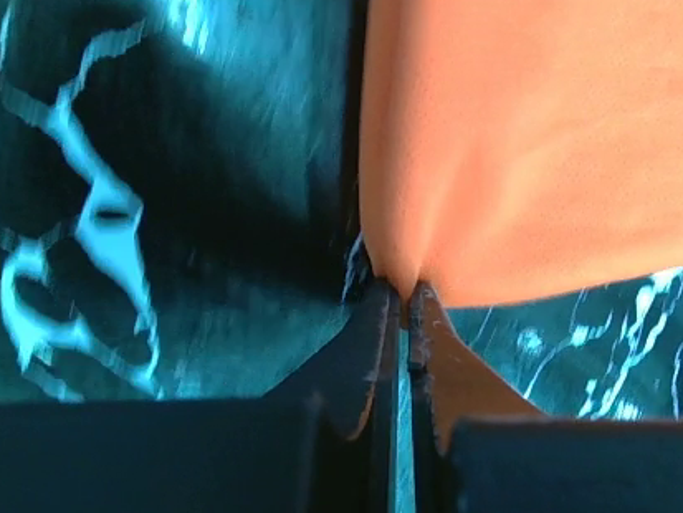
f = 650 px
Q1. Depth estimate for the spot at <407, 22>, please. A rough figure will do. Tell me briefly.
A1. I'd estimate 12 centimeters.

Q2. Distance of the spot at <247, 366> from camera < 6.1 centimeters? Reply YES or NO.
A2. NO

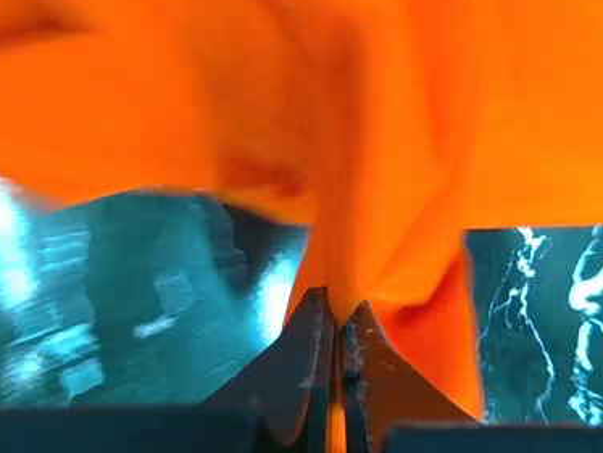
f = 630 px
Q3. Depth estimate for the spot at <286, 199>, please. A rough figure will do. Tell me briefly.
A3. I'd estimate 22 centimeters.

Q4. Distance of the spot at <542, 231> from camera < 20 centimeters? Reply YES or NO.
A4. NO

